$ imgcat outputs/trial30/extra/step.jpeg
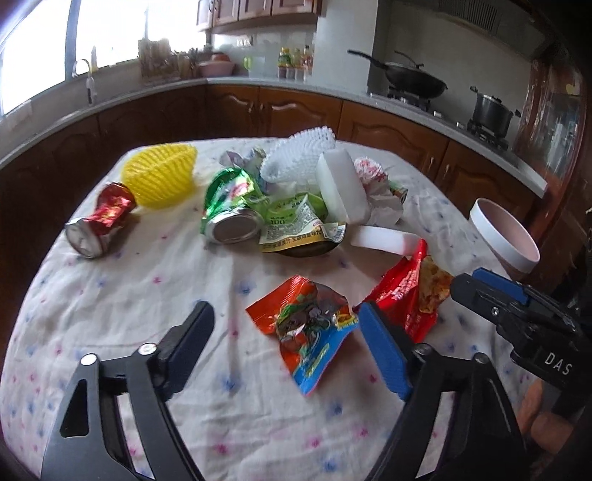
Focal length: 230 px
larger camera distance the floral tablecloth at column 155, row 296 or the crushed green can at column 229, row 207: crushed green can
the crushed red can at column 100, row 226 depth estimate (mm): 175
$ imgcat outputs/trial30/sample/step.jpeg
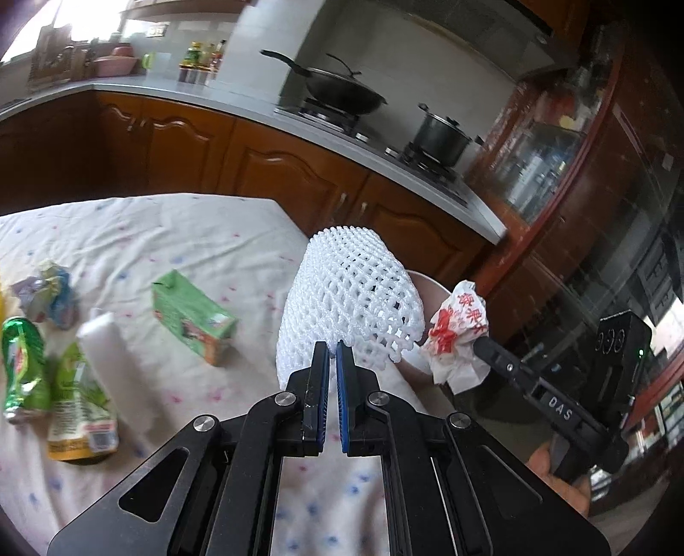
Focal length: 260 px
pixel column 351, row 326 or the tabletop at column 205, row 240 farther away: tabletop at column 205, row 240
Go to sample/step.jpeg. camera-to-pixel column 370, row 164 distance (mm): 682
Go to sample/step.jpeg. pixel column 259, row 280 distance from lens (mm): 320
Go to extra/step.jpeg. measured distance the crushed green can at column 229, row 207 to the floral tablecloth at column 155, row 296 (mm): 104
